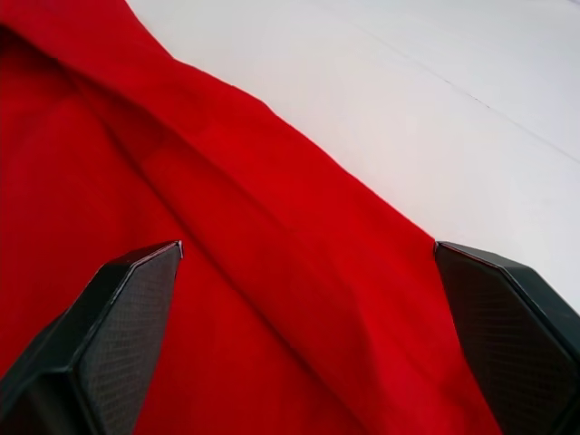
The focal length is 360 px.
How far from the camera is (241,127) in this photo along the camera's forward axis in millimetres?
194

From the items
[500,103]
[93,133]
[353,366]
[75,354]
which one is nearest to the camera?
[75,354]

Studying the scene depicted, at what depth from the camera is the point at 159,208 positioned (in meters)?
0.160

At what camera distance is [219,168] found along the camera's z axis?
0.560ft

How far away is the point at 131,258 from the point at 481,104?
287 millimetres

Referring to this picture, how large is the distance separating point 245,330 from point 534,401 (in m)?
0.091

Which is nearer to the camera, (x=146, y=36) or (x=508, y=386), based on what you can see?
(x=508, y=386)

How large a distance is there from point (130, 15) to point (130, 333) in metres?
0.264

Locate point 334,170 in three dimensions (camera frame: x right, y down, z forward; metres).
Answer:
(0.024, -0.023, 0.189)

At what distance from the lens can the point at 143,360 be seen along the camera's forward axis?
0.075 m

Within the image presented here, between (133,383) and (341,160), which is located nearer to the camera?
(133,383)

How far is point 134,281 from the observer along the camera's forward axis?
0.235ft

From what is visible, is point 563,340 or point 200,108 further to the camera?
point 200,108

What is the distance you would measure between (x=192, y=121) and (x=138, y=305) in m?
0.134

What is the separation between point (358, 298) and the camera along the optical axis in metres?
0.129

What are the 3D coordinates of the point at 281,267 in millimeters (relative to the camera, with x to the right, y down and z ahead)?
(-4, 21, 142)

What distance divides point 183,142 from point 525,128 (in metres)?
0.247

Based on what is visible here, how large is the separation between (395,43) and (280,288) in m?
0.281

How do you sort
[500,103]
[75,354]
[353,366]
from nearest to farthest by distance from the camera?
[75,354]
[353,366]
[500,103]

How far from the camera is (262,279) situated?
14.0 cm

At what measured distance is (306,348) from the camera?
0.124 metres

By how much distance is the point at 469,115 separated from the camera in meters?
0.264

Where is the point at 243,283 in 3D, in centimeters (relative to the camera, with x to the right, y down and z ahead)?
(-1.8, 2.7, 13.9)
